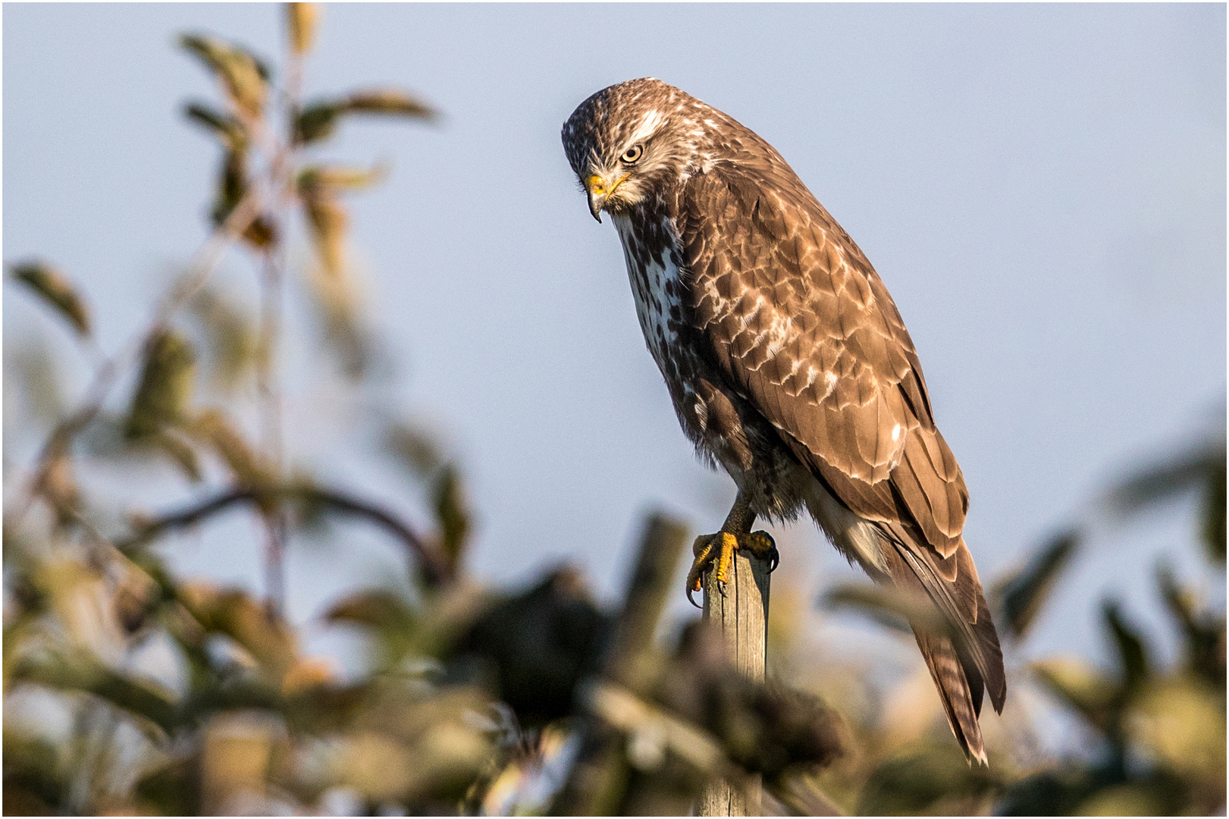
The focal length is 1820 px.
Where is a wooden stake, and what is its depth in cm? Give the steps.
Pixel: (746, 660)
Edges: (732, 814), (744, 553)
Span in the image = √((744 − 732)² + (814 − 553)²) = 261 px
Real span ≈ 14.0 cm
Distance from the camera = focal length × real span ÷ span in the image = 1820 × 14.0 ÷ 261 = 97.6 cm
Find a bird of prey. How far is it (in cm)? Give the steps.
Pixel: (789, 363)
Edges: (617, 87), (1001, 712)
Span in the image = √((1001 − 617)² + (712 − 87)²) = 734 px
Real span ≈ 47.4 cm
Distance from the camera = focal length × real span ÷ span in the image = 1820 × 47.4 ÷ 734 = 117.5 cm
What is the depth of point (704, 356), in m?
1.178
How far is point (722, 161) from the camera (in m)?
1.228
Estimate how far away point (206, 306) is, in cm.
64.3
